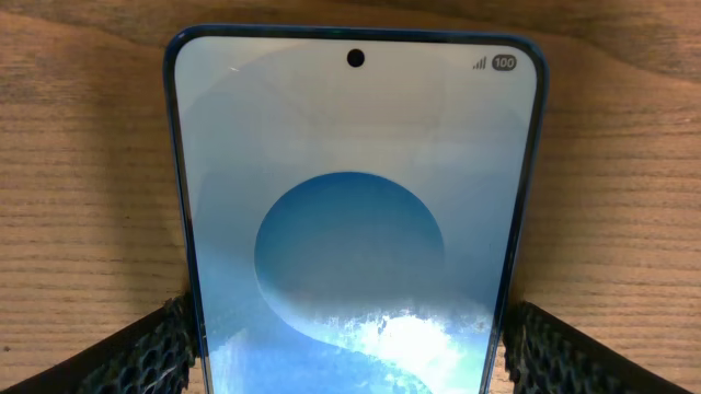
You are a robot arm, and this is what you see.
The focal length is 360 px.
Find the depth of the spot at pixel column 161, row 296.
Roughly 9.5cm

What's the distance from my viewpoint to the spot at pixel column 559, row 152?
Roughly 8.3cm

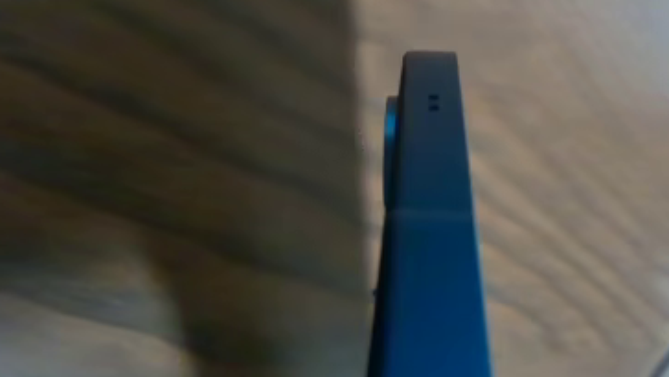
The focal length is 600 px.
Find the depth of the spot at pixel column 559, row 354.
Roughly 25.8cm

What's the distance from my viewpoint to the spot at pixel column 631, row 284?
Roughly 30.9cm

